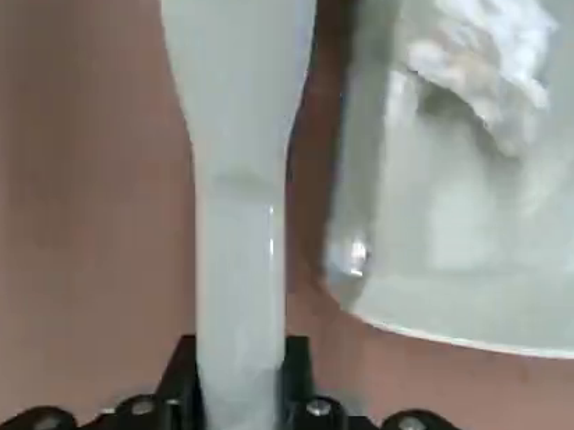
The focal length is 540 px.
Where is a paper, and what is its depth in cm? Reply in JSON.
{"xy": [488, 46], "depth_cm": 17.4}
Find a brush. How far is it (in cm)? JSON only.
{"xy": [237, 29], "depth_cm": 11.2}
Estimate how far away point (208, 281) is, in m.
0.123
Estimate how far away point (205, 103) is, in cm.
11.7
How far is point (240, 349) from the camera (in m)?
0.125
